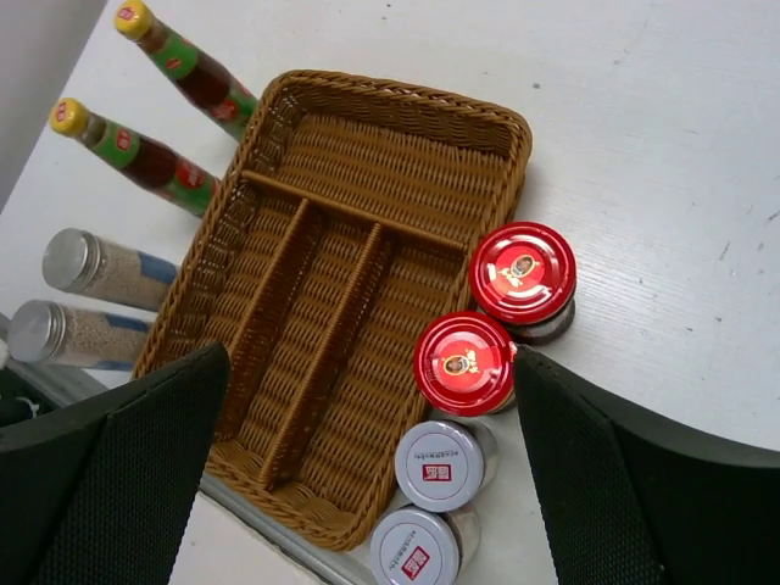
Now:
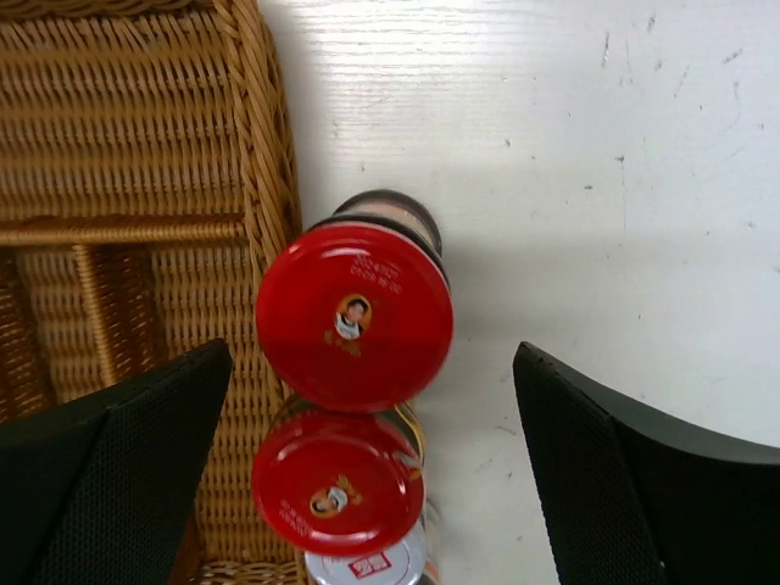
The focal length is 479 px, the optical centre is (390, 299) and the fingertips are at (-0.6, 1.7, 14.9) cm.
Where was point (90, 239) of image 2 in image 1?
[387, 222]
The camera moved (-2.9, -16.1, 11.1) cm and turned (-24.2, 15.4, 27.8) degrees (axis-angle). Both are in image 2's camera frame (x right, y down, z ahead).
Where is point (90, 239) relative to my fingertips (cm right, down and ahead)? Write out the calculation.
In image 1: (387, 222)
Lens distortion: small
With the camera's turn undone = (387, 222) rotated by (24.2, -15.4, -27.8) degrees = (144, 30)
Shift in y = 30 - 239 = -209 px
Pixels from centre = 30 - 299 = -269 px
Depth = (focal length · move down - pixels from centre · move ahead) / shift = (479 · (-16.1) - (-269) · 11.1) / (-209) = (-7711.9 - (-2985.9)) / (-209) = -4726 / (-209) = 22.6 cm
Right of the camera ≈ -14.3 cm
Down from the camera ≈ -2.9 cm
Offset = (right, down, depth) - fingertips = (-14.3, -2.9, 22.6) - (-0.6, 1.7, 14.9) = (-13.7, -4.6, 7.7) cm
If I closed now, would that point be between the fingertips? no
